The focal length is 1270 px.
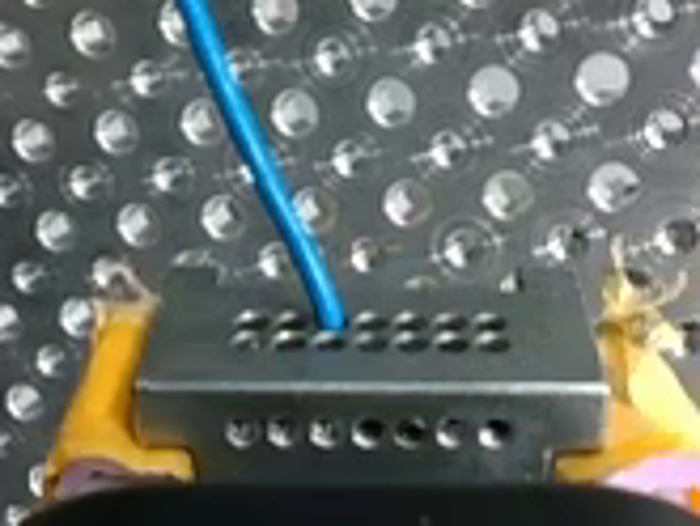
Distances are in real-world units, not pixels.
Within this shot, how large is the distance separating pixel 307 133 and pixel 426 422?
138mm

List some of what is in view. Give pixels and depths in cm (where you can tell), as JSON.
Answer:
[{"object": "blue cable", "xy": [201, 27]}, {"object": "connector", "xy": [362, 379], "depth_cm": 11.5}]

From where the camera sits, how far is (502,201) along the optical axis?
0.787 feet

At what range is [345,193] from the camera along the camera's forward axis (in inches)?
9.80

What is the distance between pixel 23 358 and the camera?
0.290 meters

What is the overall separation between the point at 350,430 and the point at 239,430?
0.010 m

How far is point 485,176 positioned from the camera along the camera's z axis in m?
0.239

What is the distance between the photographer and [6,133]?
0.884 ft

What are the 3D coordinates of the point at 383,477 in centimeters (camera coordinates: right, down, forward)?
(0.3, 2.0, 11.8)

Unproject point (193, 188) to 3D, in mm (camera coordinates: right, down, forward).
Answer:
(-32, -15, 260)

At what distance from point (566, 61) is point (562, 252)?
0.119 ft

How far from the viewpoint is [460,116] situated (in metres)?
0.236

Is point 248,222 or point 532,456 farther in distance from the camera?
point 248,222

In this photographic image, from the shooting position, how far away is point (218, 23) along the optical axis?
0.802 feet

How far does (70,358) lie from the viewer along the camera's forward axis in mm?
286

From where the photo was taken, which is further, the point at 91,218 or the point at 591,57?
the point at 91,218

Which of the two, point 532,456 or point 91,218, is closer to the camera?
point 532,456

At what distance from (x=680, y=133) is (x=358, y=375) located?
0.415 ft
